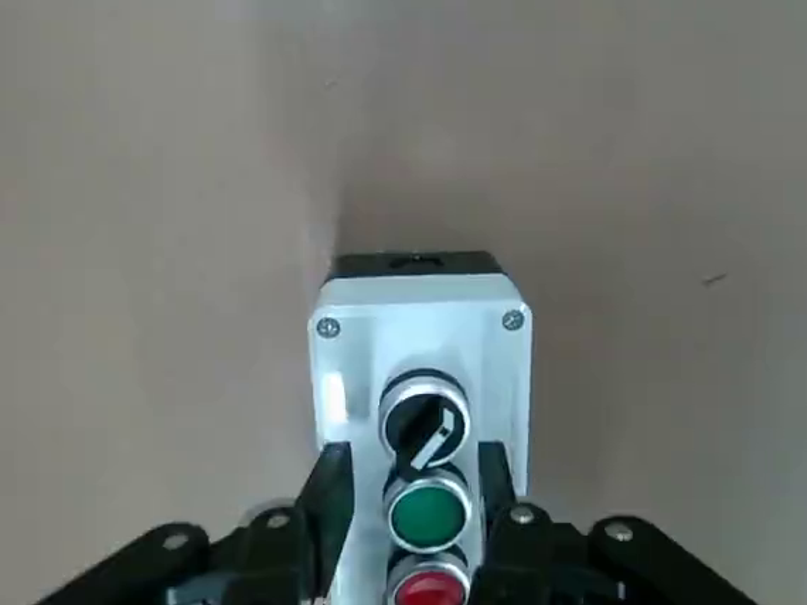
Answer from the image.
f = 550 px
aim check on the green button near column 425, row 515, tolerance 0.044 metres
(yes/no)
Yes.
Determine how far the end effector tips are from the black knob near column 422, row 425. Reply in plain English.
Straight-line range from the fingertips to the black knob near column 422, row 425: 11 millimetres.
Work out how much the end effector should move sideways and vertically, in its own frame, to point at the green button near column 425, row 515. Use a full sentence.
The sideways and vertical offset from the gripper's axis to the green button near column 425, row 515 is 1 millimetre to the right and 25 millimetres down.
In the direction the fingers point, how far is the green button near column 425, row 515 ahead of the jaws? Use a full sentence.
For the fingertips to be even with the green button near column 425, row 515, the arm must advance 16 millimetres.
